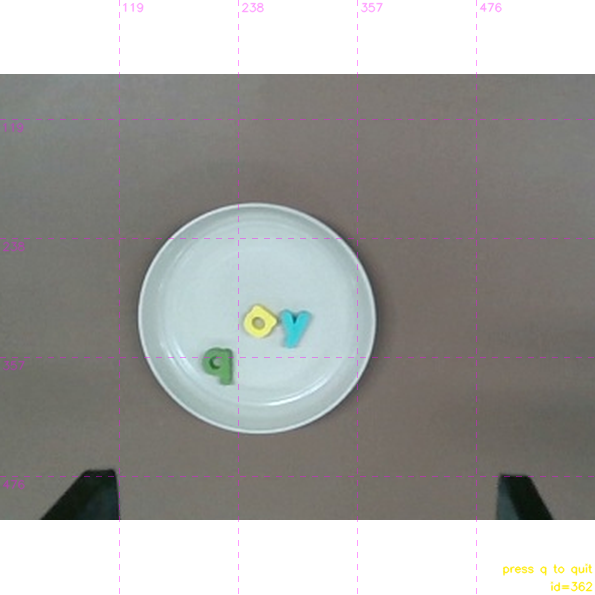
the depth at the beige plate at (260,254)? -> 556mm
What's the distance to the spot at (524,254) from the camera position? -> 538mm
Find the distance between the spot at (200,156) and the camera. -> 549mm
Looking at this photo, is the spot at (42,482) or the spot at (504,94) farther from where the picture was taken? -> The spot at (42,482)
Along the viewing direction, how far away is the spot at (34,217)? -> 574mm
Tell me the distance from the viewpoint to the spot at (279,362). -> 575mm
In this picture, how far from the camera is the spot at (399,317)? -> 560mm
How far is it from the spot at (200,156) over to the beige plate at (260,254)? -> 97mm
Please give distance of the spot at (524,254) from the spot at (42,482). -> 482mm
